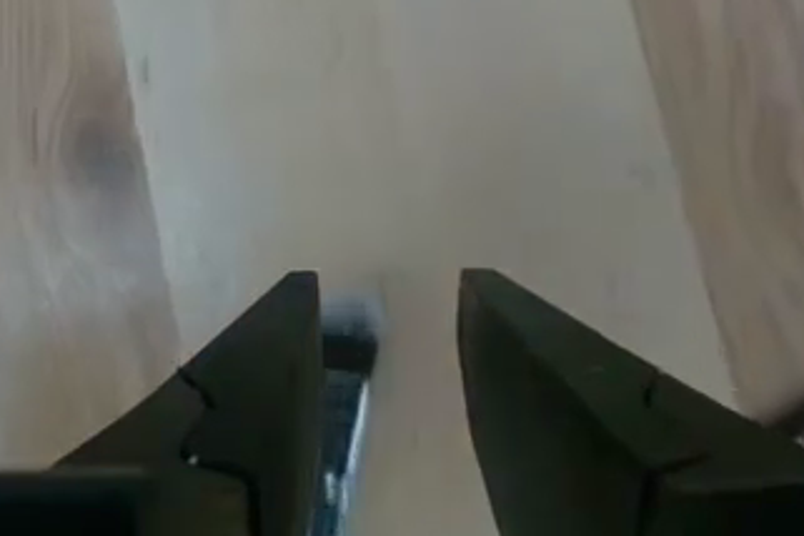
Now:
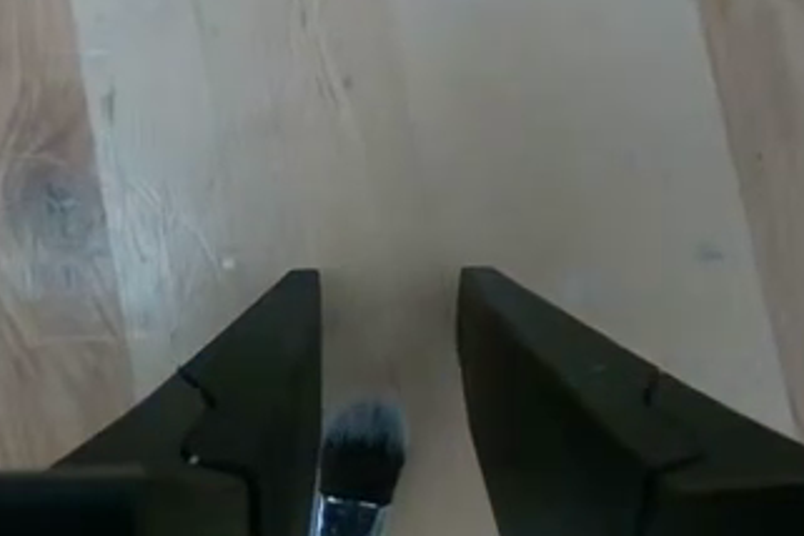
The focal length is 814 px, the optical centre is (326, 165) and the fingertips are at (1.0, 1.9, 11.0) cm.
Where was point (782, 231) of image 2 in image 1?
[700, 158]
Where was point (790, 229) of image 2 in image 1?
[707, 155]
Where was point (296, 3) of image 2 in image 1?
out of view
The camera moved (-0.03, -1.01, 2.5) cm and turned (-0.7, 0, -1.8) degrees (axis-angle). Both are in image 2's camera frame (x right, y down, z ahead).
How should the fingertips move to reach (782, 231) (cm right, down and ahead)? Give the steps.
In image 1: (700, 158)
Lens distortion: small
Corrected for the turn = (700, 158) rotated by (0.7, 0, 1.8) degrees = (700, 160)
Shift in x = 700 - 782 = -82 px
Pixels from centre = 700 - 326 = 374 px
Depth = (focal length * move right - pixels from centre * move ahead) / shift = (814 * (-0.03) - 374 * 2.5) / (-82) = (-24.42 - 935) / (-82) = -959.42 / (-82) = 11.7 cm
Right of the camera = (x - centre x) * depth / focal length = (782 - 326) * 11.7 / 814 = 6.6 cm
Down from the camera = (y - centre y) * depth / focal length = (231 - 165) * 11.7 / 814 = 0.9 cm
Offset = (right, down, depth) - fingertips = (6.6, 0.9, 11.7) - (1.0, 1.9, 11.0) = (5.6, -1.0, 0.7) cm
Is that point where the fingertips would close? no
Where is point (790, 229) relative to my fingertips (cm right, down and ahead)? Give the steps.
In image 1: (707, 155)
Lens distortion: small
Corrected for the turn = (707, 155) rotated by (0.7, 0, 1.8) degrees = (707, 157)
Shift in x = 707 - 790 = -83 px
Pixels from centre = 707 - 326 = 381 px
Depth = (focal length * move right - pixels from centre * move ahead) / shift = (814 * (-0.03) - 381 * 2.5) / (-83) = (-24.42 - 952.5) / (-83) = -976.92 / (-83) = 11.8 cm
Right of the camera = (x - centre x) * depth / focal length = (790 - 326) * 11.8 / 814 = 6.7 cm
Down from the camera = (y - centre y) * depth / focal length = (229 - 165) * 11.8 / 814 = 0.9 cm
Offset = (right, down, depth) - fingertips = (6.7, 0.9, 11.8) - (1.0, 1.9, 11.0) = (5.7, -1.0, 0.8) cm
Is that point where the fingertips would close? no
